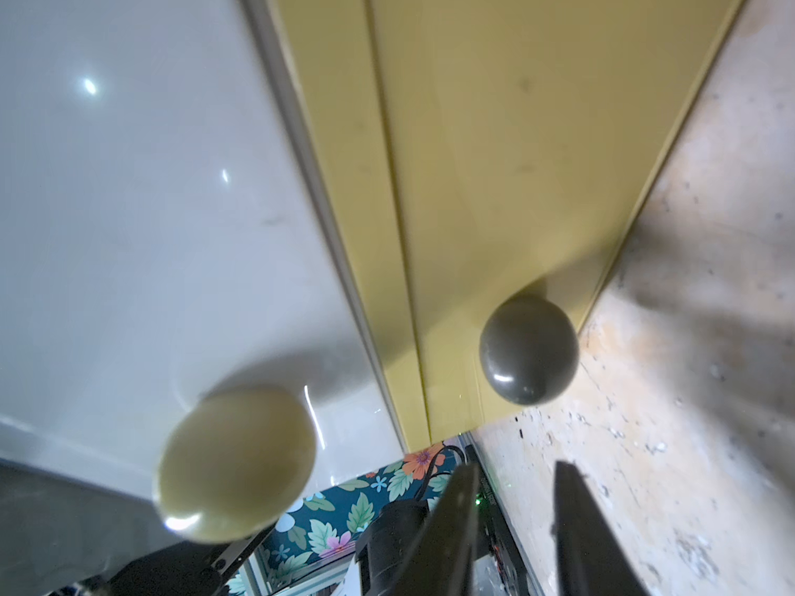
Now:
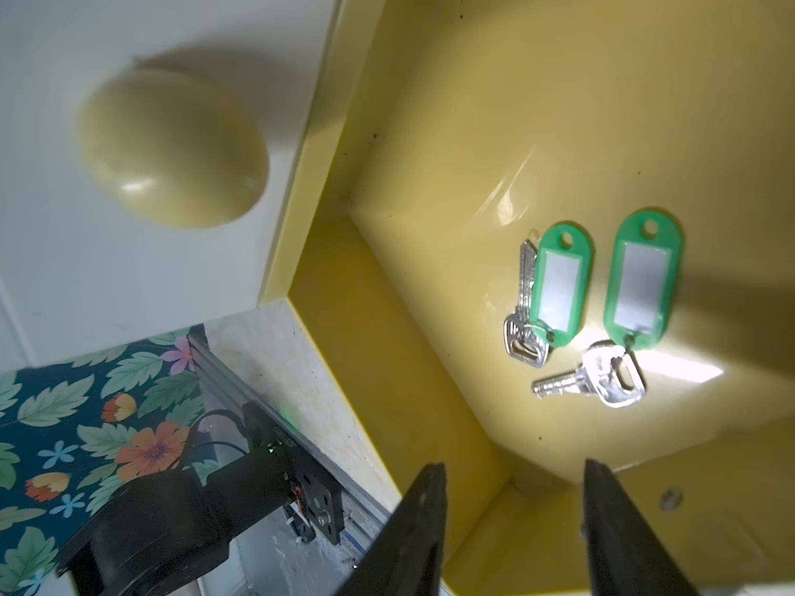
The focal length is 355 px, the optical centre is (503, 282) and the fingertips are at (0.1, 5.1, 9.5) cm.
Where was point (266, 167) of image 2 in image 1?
[312, 433]
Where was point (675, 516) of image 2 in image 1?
out of view
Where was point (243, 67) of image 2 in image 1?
[288, 362]
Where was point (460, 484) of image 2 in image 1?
out of view
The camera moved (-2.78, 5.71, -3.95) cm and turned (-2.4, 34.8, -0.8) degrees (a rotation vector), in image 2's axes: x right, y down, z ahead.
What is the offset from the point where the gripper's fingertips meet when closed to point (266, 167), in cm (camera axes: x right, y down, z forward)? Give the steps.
Same point in image 1: (312, 433)
Lens distortion: small
Without the rotation = (312, 433) rotated by (2.4, -34.8, 0.8) degrees = (-184, 538)
Shift in x = -184 - 266 = -450 px
Pixels from centre = -184 - 503 = -687 px
Depth = (focal length * move right - pixels from centre * move ahead) / shift = (355 * (-2.78) - (-687) * (-3.95)) / (-450) = (-986.9 - 2713.65) / (-450) = -3700.55 / (-450) = 8.2 cm
Right of the camera ≈ -5.5 cm
Down from the camera ≈ -2.5 cm
Offset = (right, down, depth) - fingertips = (-5.5, -2.5, 8.2) - (0.1, 5.1, 9.5) = (-5.6, -7.6, -1.3) cm
Between the fingers? no
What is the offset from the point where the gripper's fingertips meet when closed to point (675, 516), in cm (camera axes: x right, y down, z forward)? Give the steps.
Same point in image 1: out of view, so can't triangulate
Depth ≈ 10.8 cm
Right of the camera ≈ 5.2 cm
Down from the camera ≈ 6.7 cm
Offset = (right, down, depth) - fingertips = (5.2, 6.7, 10.8) - (0.1, 5.1, 9.5) = (5.1, 1.6, 1.3) cm
Between the fingers? no
